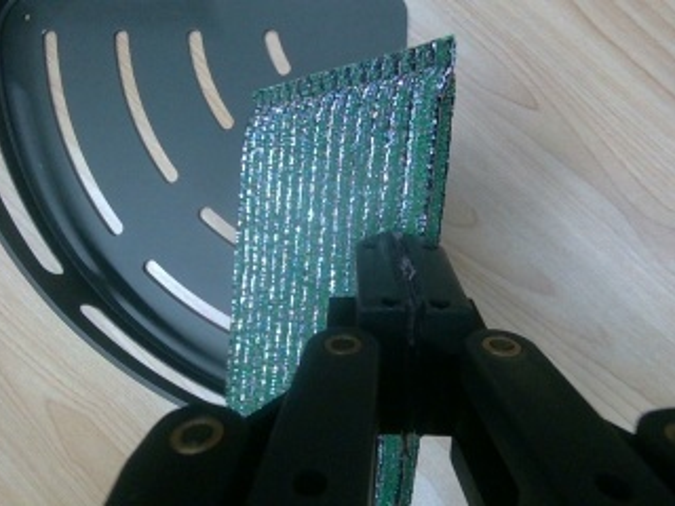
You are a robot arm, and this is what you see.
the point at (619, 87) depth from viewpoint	22.0 cm.
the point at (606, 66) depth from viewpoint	22.1 cm.
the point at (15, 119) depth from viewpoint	25.0 cm.
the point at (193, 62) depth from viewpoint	24.1 cm.
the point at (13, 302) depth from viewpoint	25.0 cm.
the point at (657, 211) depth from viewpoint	21.8 cm.
